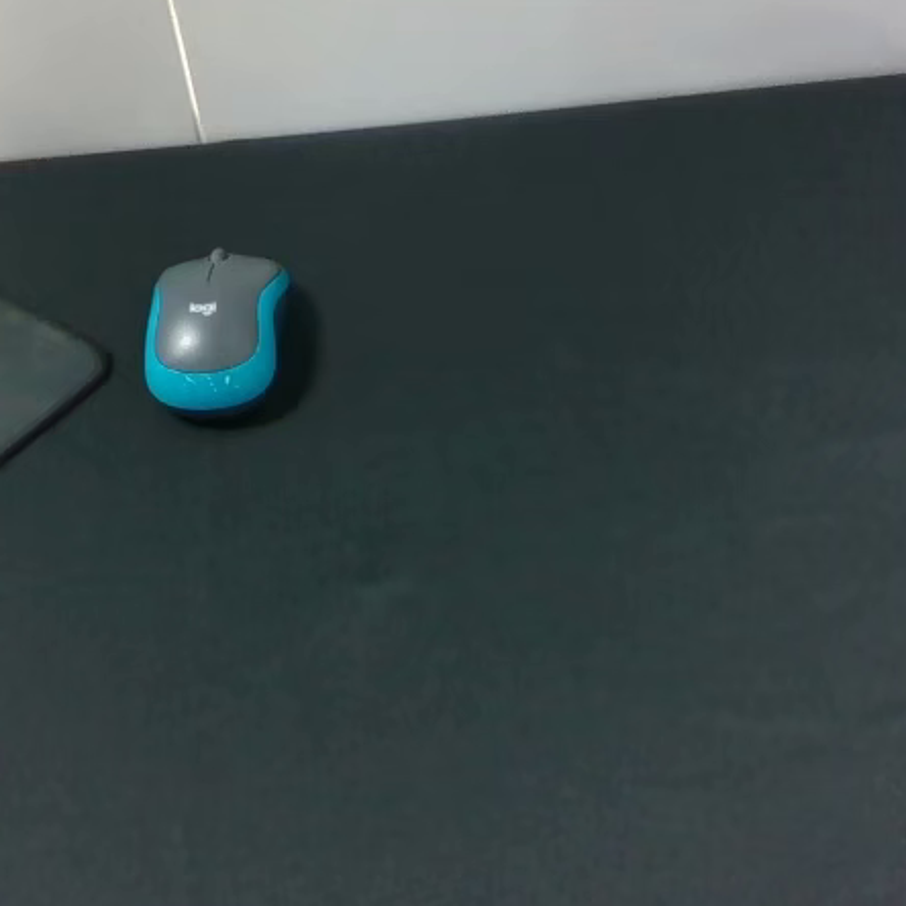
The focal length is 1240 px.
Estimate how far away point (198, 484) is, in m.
0.484
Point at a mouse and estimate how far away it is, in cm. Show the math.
Pixel: (213, 327)
Edge pixels: (147, 323), (279, 342)
Size in the image = sqrt((279 - 147)^2 + (342 - 323)^2) = 133 px
Real size: about 5.5 cm
Depth = focal length * real size / size in the image = 1240 * 5.5 / 133 = 51.3 cm
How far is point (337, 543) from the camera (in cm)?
45.9
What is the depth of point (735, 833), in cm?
37.1
